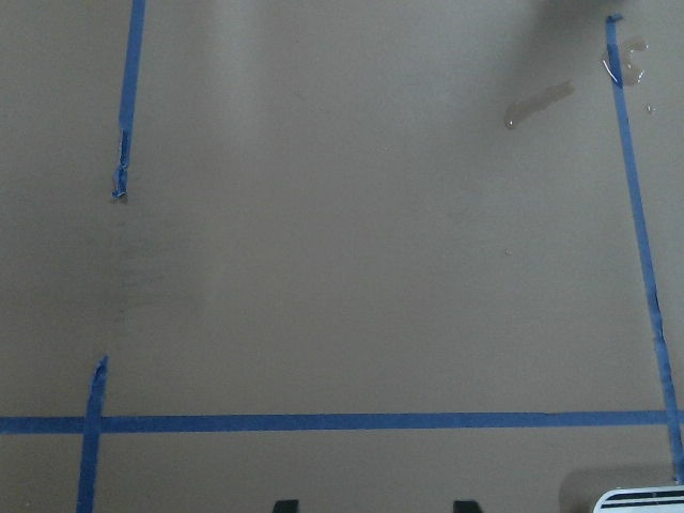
What's the distance from my viewpoint to point x=236, y=157 (cm)? 36.2 centimetres
How far into the scene is point x=638, y=366, counting from the camera (cm)? 37.0 centimetres
What margin of depth does point x=672, y=48 have over point x=231, y=304 (cm)? 11.1 centimetres
does point x=114, y=483 sit further than 20 centimetres away from the lens
(Y/N) Y
Can you tell how far point x=35, y=280 is from the camera (cm)? 32.2 centimetres
How far back from the lens is point x=39, y=293 (cm)? 32.0 centimetres
